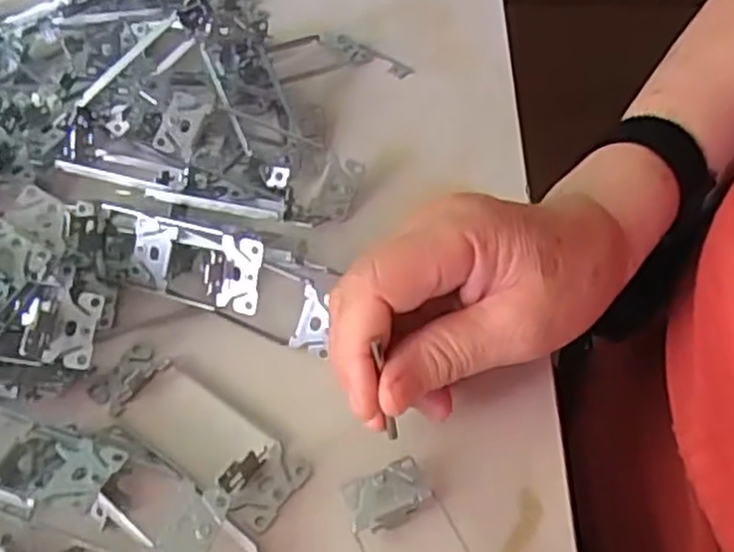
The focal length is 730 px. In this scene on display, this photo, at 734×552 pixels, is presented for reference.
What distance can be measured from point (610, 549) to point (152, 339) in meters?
0.245

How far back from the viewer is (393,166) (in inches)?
15.72

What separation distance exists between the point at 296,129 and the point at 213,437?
0.583 ft

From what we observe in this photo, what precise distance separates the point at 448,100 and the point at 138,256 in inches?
8.05

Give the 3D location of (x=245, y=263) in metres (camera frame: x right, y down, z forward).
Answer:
(-0.054, -0.006, 0.324)

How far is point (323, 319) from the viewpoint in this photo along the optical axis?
0.326 m

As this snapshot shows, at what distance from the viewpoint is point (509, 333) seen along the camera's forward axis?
27.6 cm

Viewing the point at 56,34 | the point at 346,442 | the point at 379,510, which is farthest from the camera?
the point at 56,34

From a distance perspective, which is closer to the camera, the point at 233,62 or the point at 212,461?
the point at 212,461

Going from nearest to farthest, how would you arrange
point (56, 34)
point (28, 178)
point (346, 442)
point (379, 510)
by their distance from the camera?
point (379, 510) < point (346, 442) < point (28, 178) < point (56, 34)

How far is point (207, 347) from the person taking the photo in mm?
343

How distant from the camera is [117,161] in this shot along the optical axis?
0.411 m

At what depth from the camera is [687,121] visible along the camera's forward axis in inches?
13.09

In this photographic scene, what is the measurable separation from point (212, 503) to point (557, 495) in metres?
0.137

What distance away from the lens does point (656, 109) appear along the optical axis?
13.28 inches

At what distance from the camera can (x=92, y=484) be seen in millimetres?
270

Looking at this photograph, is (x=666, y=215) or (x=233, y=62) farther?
(x=233, y=62)

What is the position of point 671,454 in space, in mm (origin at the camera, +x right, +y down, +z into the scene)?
(148, 86, 353)

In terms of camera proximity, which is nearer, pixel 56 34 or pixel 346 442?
pixel 346 442

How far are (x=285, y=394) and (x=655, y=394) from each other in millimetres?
184

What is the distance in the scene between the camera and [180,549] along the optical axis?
26.2 cm

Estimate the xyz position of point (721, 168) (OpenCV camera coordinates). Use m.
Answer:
(0.165, -0.050, 0.338)

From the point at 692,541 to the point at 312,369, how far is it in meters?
0.192
